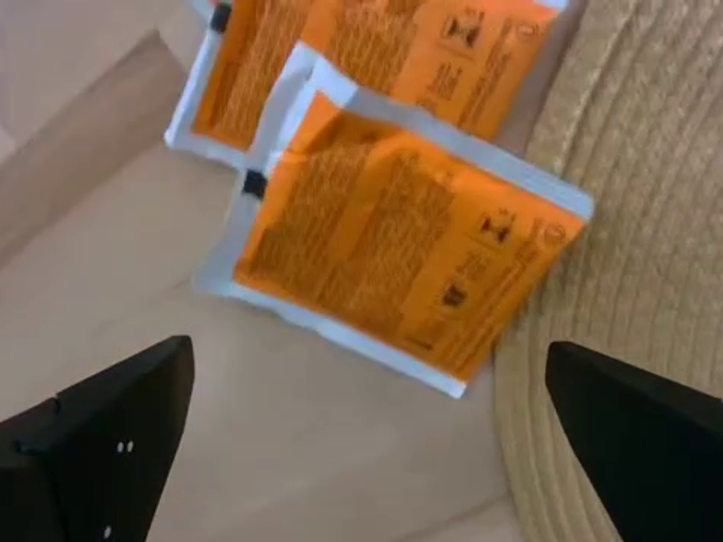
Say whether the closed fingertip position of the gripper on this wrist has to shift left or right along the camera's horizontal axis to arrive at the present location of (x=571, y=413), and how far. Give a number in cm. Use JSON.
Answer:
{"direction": "right", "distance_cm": 3.9}

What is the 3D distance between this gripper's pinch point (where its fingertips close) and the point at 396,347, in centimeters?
2.8

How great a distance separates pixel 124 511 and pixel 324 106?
0.088 m

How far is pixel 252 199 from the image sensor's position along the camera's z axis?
0.395 feet

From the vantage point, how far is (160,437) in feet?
0.289

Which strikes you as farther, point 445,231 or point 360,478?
point 360,478

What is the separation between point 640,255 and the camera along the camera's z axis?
0.125 meters

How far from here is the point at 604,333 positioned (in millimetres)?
132

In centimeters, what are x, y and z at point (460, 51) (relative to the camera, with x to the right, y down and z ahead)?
(2.2, -4.9, 11.0)

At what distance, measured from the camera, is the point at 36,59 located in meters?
0.123

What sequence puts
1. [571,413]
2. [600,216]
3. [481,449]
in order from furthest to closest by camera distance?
[481,449], [600,216], [571,413]

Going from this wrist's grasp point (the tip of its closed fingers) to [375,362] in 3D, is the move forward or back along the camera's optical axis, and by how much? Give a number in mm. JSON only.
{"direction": "forward", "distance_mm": 30}

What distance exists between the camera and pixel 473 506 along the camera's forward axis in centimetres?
15.1

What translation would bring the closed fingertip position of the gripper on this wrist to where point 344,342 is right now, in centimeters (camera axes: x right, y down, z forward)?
(-0.9, 0.0, 2.7)

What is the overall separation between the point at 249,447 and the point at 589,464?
0.325 feet

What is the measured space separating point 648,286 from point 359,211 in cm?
7.6

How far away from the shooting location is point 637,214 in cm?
12.2

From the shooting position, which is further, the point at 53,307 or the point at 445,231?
the point at 53,307

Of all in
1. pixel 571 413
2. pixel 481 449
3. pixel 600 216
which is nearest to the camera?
pixel 571 413

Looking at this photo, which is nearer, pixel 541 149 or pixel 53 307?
pixel 541 149

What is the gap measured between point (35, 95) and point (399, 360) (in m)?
0.123

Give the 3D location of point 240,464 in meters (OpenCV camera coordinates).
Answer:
(-0.039, 0.062, 0.154)

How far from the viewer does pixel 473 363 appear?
13.6 cm

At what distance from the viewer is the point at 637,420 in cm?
8.3

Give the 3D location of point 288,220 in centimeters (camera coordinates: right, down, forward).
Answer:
(-1.8, -1.3, 12.1)

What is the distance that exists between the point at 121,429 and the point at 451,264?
82mm

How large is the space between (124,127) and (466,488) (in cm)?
14.3
